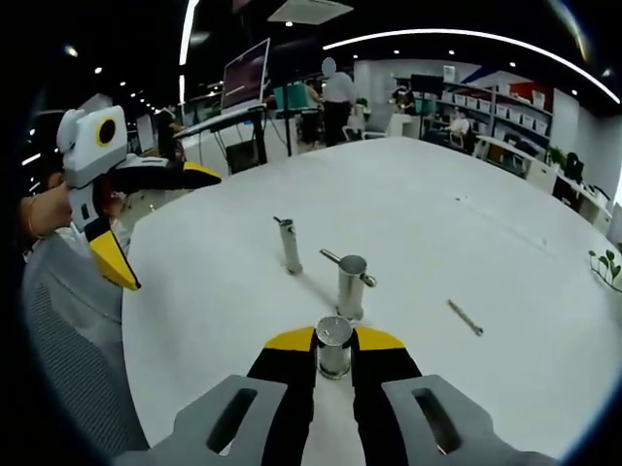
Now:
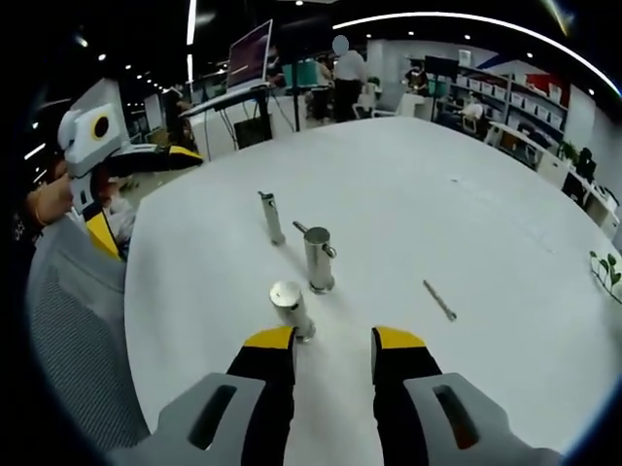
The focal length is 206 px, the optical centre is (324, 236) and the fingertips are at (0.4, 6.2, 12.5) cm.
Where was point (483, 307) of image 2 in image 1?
[503, 318]
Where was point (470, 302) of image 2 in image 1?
[492, 315]
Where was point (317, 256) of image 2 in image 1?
[351, 287]
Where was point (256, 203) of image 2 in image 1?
[270, 229]
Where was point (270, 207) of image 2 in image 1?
[290, 234]
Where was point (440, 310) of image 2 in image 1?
[466, 327]
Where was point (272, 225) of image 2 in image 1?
[290, 253]
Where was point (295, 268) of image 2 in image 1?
[317, 298]
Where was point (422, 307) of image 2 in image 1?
[449, 326]
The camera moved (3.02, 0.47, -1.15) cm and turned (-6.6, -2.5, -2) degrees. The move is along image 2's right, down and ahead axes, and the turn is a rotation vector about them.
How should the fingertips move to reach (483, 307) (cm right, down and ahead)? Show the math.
In image 1: (503, 318)
Lens distortion: too large to triangulate
Depth: about 15.7 cm
Right of the camera: about 16.6 cm
Down from the camera: about 7.3 cm
From the fingertips = (right, down, depth) - fingertips = (16.6, 7.3, 15.7) - (0.4, 6.2, 12.5) = (16.2, 1.1, 3.2) cm
Between the fingers? no
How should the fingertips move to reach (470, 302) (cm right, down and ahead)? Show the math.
In image 1: (492, 315)
Lens distortion: too large to triangulate
Depth: about 16.4 cm
Right of the camera: about 15.0 cm
Down from the camera: about 6.7 cm
From the fingertips = (right, down, depth) - fingertips = (15.0, 6.7, 16.4) - (0.4, 6.2, 12.5) = (14.6, 0.5, 3.9) cm
Between the fingers? no
